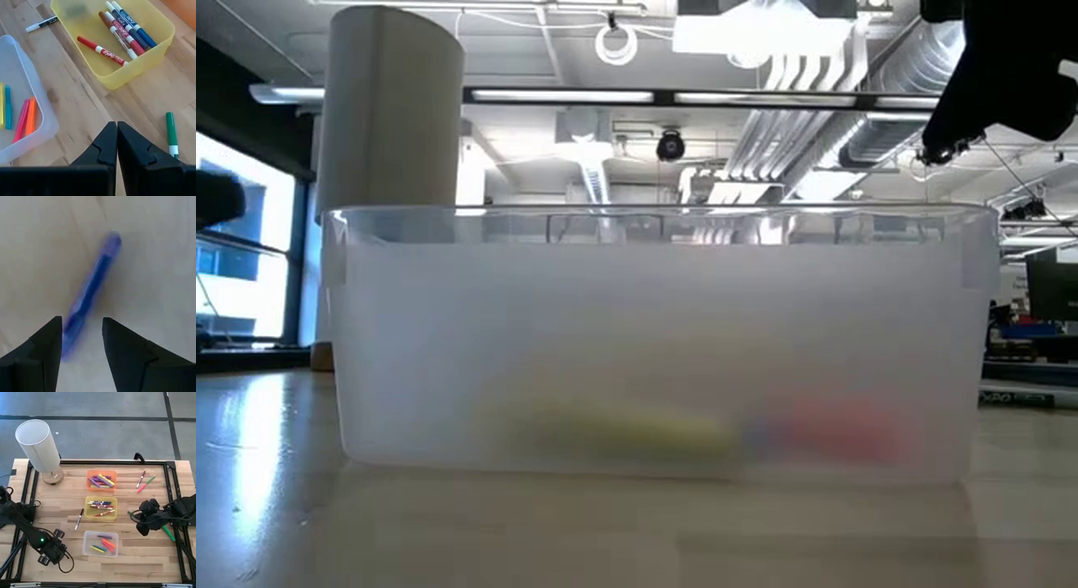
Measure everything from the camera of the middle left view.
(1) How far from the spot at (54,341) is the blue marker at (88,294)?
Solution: My estimate is 4.9 cm.
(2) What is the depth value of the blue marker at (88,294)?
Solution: About 11.7 cm.
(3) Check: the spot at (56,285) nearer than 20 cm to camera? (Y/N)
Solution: Y
